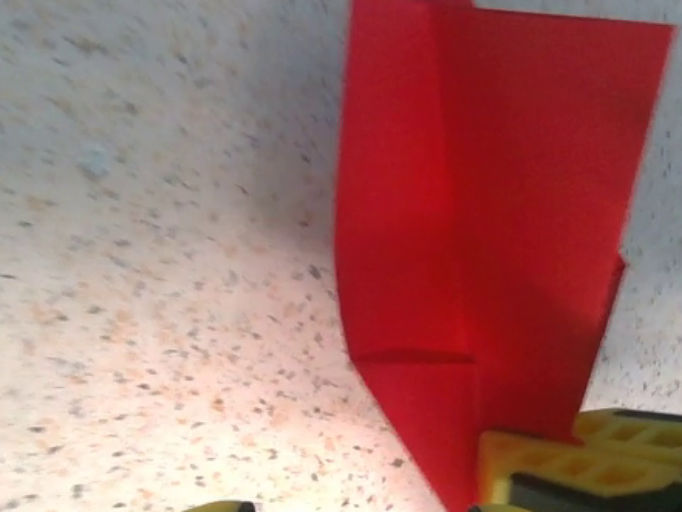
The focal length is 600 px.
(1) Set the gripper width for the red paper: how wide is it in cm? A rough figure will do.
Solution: 7 cm
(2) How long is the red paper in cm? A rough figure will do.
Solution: 11 cm
